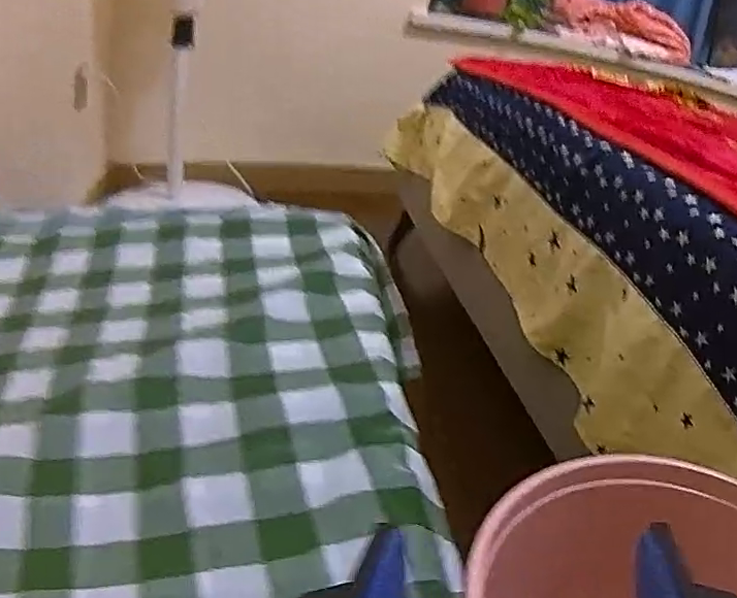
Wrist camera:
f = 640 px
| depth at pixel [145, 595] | 24.2 centimetres |
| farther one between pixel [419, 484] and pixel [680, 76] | pixel [680, 76] |
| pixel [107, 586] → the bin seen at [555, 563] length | 26.1 centimetres |
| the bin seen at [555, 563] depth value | 35.4 centimetres |
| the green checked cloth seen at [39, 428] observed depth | 32.2 centimetres |
